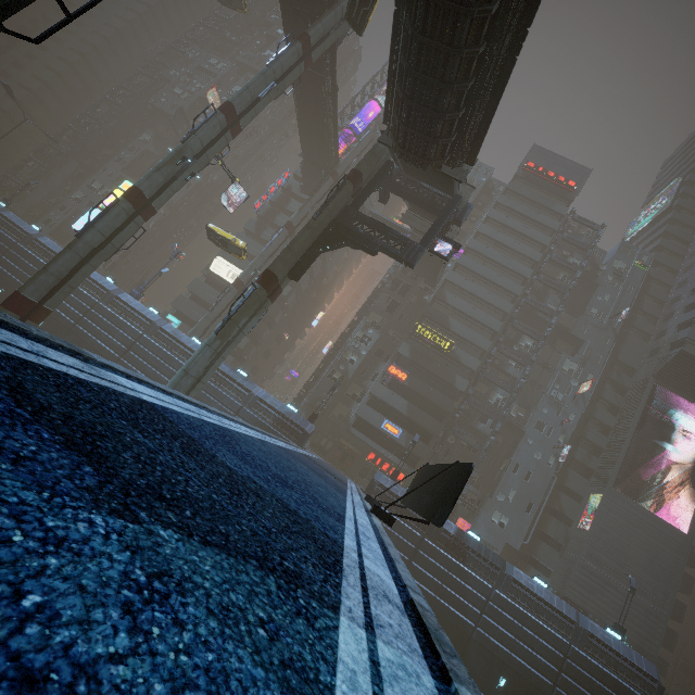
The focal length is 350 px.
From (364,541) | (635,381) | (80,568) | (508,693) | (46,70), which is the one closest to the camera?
(80,568)

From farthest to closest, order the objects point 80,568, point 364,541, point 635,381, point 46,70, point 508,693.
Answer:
point 46,70
point 635,381
point 508,693
point 364,541
point 80,568

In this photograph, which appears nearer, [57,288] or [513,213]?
[57,288]

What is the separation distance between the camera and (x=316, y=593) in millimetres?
2084

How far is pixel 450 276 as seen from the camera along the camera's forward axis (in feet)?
148

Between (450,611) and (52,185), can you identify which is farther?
(52,185)

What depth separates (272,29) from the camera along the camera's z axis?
66.6m

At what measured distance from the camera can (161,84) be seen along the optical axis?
2430 inches

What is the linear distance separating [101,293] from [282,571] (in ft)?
133

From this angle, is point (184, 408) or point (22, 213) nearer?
point (184, 408)

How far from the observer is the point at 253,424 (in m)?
29.6

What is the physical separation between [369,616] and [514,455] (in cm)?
4465

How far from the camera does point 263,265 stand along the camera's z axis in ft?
128

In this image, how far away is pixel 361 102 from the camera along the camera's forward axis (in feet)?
192

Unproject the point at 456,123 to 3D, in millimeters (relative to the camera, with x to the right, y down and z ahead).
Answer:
(5261, -10809, 16750)

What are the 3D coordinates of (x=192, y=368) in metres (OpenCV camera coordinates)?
(-8.07, 1.10, 18.12)

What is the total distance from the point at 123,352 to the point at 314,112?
3174 cm

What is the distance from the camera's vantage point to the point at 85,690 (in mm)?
750

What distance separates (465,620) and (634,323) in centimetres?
4489

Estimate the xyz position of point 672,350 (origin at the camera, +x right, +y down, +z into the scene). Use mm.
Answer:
(39426, 329, 42125)

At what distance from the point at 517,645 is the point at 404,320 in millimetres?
33292

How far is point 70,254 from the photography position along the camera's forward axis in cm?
2038

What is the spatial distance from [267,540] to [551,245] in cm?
5569
